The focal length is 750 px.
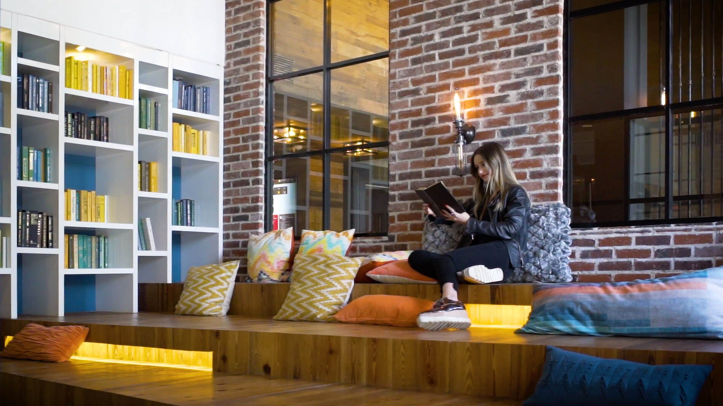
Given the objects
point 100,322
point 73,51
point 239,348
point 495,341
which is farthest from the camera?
point 73,51

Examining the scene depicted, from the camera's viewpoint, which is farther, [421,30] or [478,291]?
[421,30]

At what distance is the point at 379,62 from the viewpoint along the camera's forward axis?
559cm

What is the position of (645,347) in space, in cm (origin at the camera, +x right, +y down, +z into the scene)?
(101, 51, 268)

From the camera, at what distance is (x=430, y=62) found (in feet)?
16.9

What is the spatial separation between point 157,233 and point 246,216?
0.73 m

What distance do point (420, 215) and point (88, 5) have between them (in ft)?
9.28

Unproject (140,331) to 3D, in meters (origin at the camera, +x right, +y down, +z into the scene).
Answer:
(-1.23, 0.71, 4.19)

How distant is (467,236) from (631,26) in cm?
159

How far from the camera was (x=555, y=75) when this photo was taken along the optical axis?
4527 mm

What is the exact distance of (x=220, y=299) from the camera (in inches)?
199

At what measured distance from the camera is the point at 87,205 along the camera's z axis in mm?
5434

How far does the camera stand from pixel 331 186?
19.0ft

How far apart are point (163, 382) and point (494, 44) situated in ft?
9.48

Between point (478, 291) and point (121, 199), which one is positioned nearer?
point (478, 291)

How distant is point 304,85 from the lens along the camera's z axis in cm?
606

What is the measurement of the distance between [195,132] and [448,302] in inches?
129

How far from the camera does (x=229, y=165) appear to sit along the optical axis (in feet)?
20.8

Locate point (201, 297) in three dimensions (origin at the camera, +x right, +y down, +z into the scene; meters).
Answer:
(-1.07, 0.64, 5.06)

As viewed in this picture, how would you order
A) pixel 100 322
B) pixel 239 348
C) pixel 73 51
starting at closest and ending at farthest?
pixel 239 348 < pixel 100 322 < pixel 73 51

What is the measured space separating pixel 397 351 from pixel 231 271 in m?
2.27

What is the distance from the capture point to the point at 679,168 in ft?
13.7

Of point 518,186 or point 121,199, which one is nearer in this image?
point 518,186
